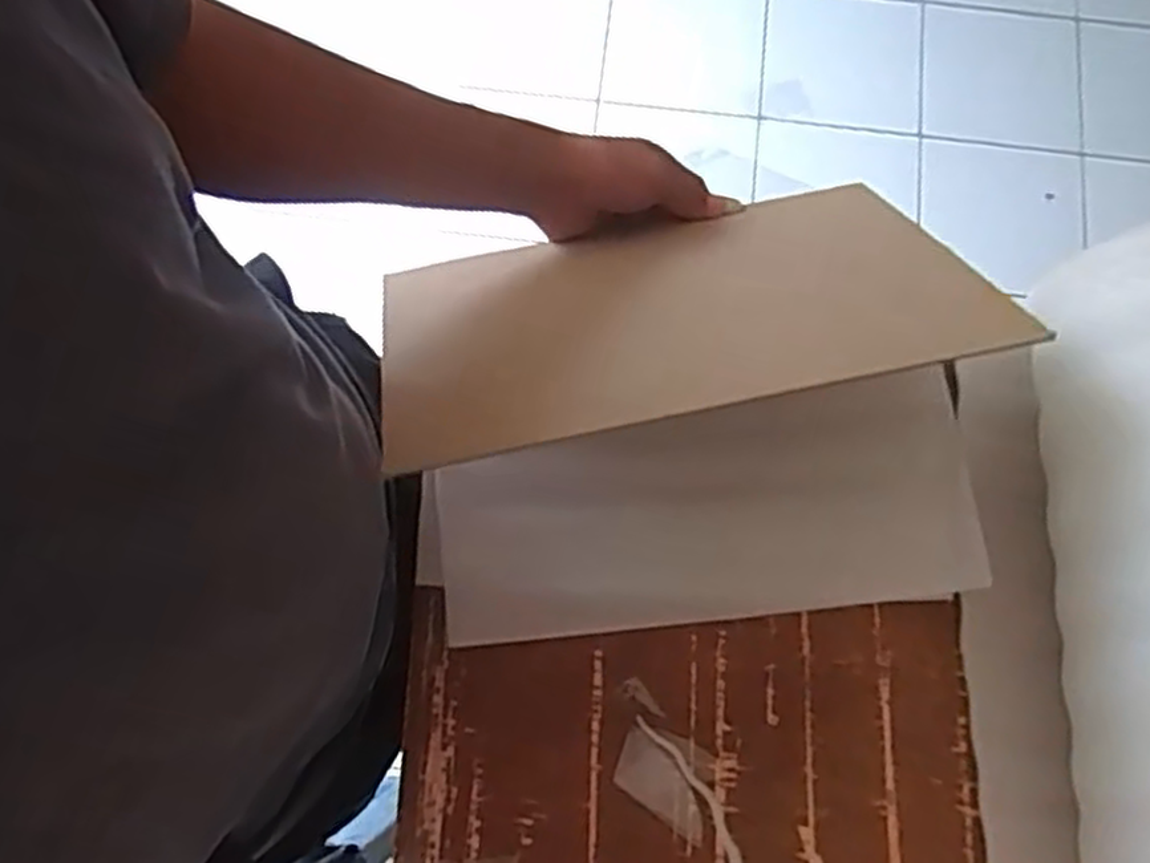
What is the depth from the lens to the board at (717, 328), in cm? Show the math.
Edge pixels: (383, 455), (1039, 320)
Actual size across the line of sight ≈ 39.5 cm
Size in the image = √((1039 − 383)² + (455 − 320)²) = 670 px
Focal length ≈ 940 px
Depth = focal length × actual size ÷ size in the image = 940 × 39.5 ÷ 670 = 55.4 cm
